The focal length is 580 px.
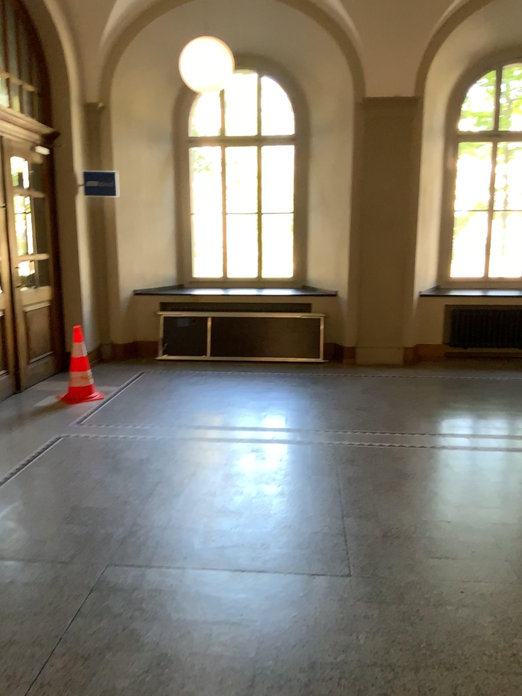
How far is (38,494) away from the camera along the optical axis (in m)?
3.64

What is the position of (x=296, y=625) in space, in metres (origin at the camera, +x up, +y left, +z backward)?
(-1.19, -0.15, -2.43)

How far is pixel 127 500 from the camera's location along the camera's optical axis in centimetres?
357

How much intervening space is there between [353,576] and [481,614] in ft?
1.91

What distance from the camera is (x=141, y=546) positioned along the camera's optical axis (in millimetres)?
3045

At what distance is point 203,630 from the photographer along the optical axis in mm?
2389

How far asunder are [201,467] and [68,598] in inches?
61.6

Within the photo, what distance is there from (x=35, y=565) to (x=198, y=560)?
31.7 inches

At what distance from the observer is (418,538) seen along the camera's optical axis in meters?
3.12

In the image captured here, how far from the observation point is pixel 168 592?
104 inches

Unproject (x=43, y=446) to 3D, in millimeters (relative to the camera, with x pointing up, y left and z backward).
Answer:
(-814, 1668, -4461)

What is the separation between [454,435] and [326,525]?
1.94 metres

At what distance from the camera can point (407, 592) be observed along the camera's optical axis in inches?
104

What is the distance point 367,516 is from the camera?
3.37 meters

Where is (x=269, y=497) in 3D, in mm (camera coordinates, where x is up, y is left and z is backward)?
(-982, -58, -3615)

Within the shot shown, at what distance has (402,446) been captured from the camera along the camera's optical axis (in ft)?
14.8
